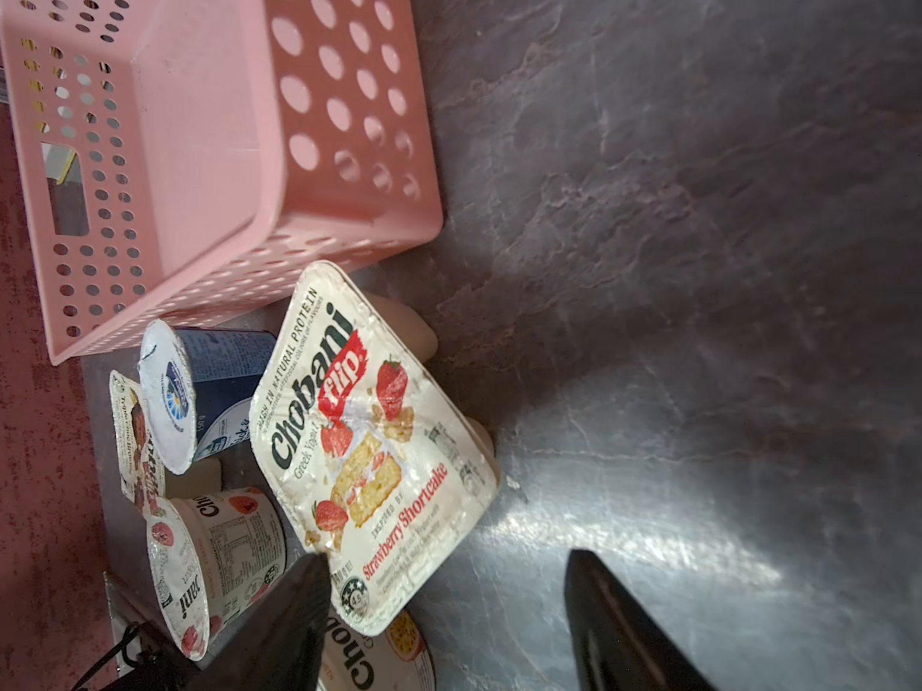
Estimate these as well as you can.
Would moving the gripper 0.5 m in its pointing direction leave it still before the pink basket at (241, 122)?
No
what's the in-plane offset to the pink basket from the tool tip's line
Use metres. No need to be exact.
Left by 0.13 m; up by 0.09 m
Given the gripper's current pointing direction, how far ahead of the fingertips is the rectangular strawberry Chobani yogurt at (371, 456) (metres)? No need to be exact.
Approx. 0.05 m
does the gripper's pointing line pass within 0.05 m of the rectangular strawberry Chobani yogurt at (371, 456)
Yes
